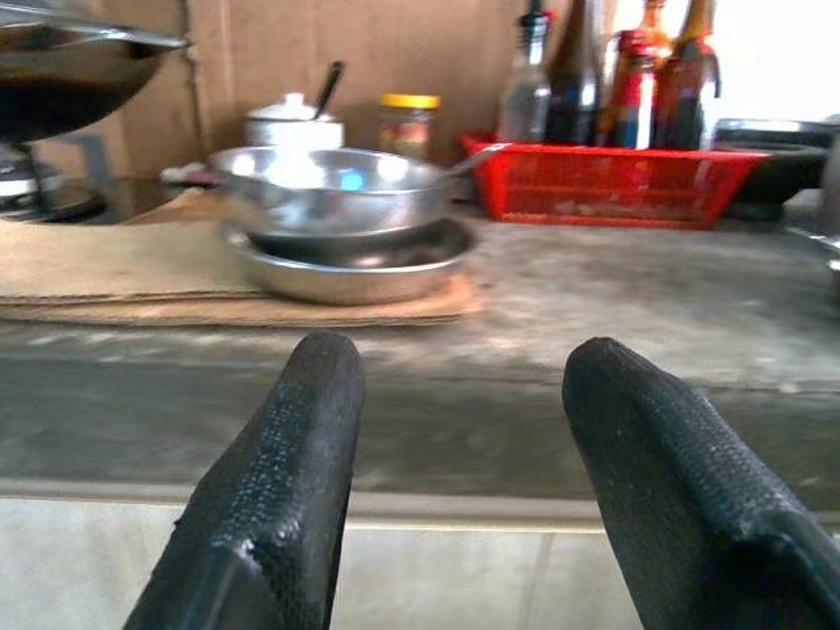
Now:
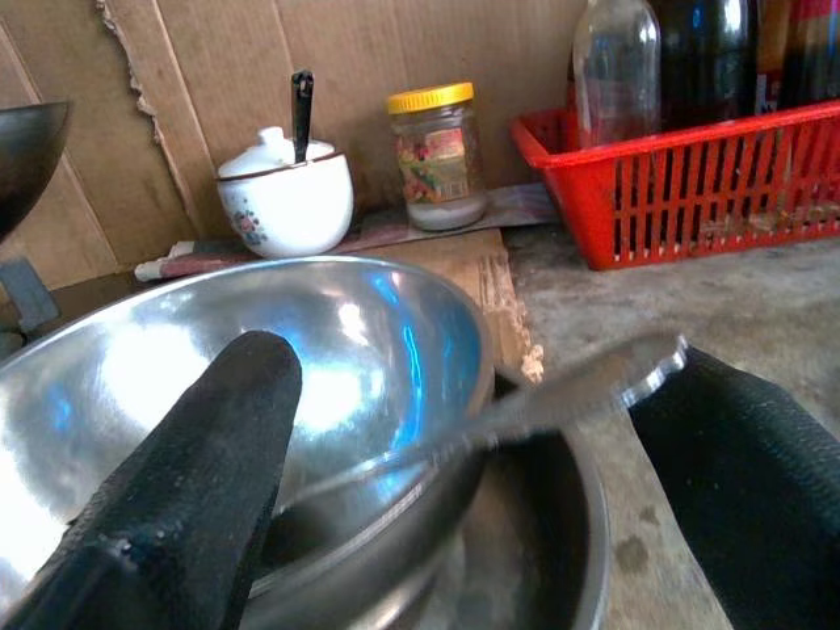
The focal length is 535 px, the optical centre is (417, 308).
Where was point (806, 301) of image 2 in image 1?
[594, 243]
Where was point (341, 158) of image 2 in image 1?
[341, 125]
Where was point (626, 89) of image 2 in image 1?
[527, 118]
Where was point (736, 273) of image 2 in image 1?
[567, 231]
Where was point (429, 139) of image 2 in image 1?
[403, 127]
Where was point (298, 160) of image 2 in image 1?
[315, 118]
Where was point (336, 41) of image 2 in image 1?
[349, 47]
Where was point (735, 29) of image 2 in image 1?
[589, 103]
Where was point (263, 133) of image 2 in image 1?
[288, 95]
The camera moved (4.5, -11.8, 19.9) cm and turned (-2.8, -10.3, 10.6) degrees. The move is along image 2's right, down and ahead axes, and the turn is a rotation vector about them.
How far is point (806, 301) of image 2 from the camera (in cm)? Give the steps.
Same point in image 1: (594, 243)
Lens distortion: small
With the camera's turn undone = (594, 243) rotated by (2.8, 10.3, -10.6) degrees = (691, 166)
Parallax in y = 166 − 301 = -135 px
Pixels from centre = 166 − 308 = -142 px
Depth = (focal length × move down − pixels from centre × move ahead) ÷ parallax = (535 × (-11.8) − (-142) × 19.9) ÷ (-135) = (-6313 − (-2825.8)) ÷ (-135) = -3487.2 ÷ (-135) = 25.8 cm
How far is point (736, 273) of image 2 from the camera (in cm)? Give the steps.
Same point in image 1: (567, 231)
Lens distortion: small
With the camera's turn undone = (567, 231) rotated by (2.8, 10.3, -10.6) degrees = (658, 160)
Parallax in y = 160 − 273 = -113 px
Pixels from centre = 160 − 308 = -148 px
Depth = (focal length × move down − pixels from centre × move ahead) ÷ parallax = (535 × (-11.8) − (-148) × 19.9) ÷ (-113) = (-6313 − (-2945.2)) ÷ (-113) = -3367.8 ÷ (-113) = 29.8 cm
